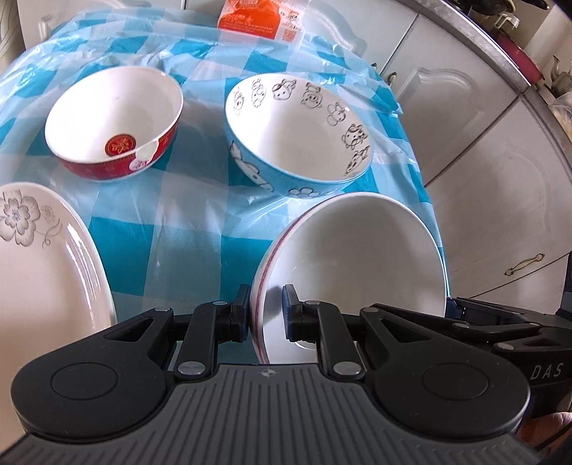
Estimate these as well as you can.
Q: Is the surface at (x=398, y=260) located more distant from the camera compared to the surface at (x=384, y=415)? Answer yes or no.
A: Yes
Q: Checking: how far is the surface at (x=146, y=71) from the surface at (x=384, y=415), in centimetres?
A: 28.4 centimetres
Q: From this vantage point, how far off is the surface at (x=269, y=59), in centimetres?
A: 33.1 centimetres
